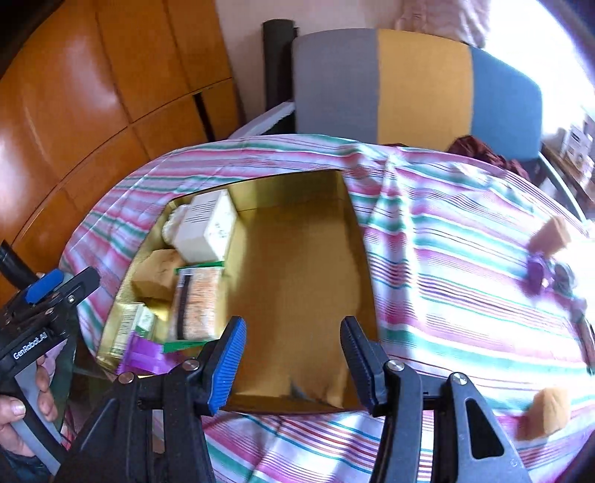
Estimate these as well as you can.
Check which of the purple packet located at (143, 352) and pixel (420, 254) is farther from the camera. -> Pixel (420, 254)
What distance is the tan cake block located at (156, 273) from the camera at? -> 24.5 cm
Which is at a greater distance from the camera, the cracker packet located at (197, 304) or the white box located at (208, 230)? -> The white box
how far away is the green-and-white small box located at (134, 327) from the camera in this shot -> 20.2 cm
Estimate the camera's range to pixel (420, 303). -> 20.0 cm
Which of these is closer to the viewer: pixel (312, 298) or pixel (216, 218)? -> Pixel (312, 298)
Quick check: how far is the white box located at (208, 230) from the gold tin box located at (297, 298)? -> 12.9 cm
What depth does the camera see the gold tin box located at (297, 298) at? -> 23.7 cm
